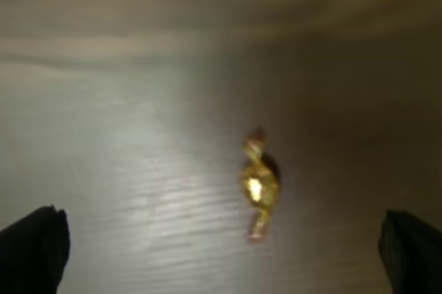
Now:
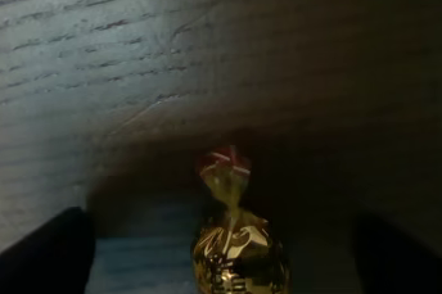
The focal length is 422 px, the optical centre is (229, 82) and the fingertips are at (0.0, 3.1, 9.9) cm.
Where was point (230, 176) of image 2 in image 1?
[254, 149]
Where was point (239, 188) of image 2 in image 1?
[259, 153]
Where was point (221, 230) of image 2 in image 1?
[253, 164]
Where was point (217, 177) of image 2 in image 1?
[249, 149]
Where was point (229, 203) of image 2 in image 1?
[256, 153]
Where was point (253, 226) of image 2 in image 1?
[265, 166]
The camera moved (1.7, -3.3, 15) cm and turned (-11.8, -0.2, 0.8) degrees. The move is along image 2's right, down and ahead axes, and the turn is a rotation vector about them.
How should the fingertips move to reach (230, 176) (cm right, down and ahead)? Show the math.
In image 1: (254, 149)
Lens distortion: small
Corrected for the turn = (254, 149) rotated by (11.8, 0.2, -0.8) degrees = (256, 61)
Parallax in y = 61 - 176 = -115 px
Pixels from centre = 61 - 82 = -21 px
Depth = (focal length × move down - pixels from centre × move ahead) / parallax = (422 × (-3.3) - (-21) × 15) / (-115) = (-1392.6 - (-315)) / (-115) = -1077.6 / (-115) = 9.4 cm
Right of the camera = (x - centre x) × depth / focal length = (230 - 229) × 9.4 / 422 = 0.0 cm
Down from the camera = (y - centre y) × depth / focal length = (176 - 82) × 9.4 / 422 = 2.1 cm
From the fingertips = (right, down, depth) - fingertips = (0.0, 2.1, 9.4) - (0.0, 3.1, 9.9) = (0.0, -1.0, -0.5) cm
Between the fingers? maybe
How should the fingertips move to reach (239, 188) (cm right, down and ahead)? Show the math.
In image 1: (259, 153)
Lens distortion: small
Corrected for the turn = (259, 153) rotated by (11.8, 0.2, -0.8) degrees = (260, 65)
Parallax in y = 65 - 188 = -123 px
Pixels from centre = 65 - 82 = -17 px
Depth = (focal length × move down - pixels from centre × move ahead) / parallax = (422 × (-3.3) - (-17) × 15) / (-123) = (-1392.6 - (-255)) / (-123) = -1137.6 / (-123) = 9.2 cm
Right of the camera = (x - centre x) × depth / focal length = (239 - 229) × 9.2 / 422 = 0.2 cm
Down from the camera = (y - centre y) × depth / focal length = (188 - 82) × 9.2 / 422 = 2.3 cm
From the fingertips = (right, down, depth) - fingertips = (0.2, 2.3, 9.2) - (0.0, 3.1, 9.9) = (0.2, -0.8, -0.7) cm
Between the fingers? yes
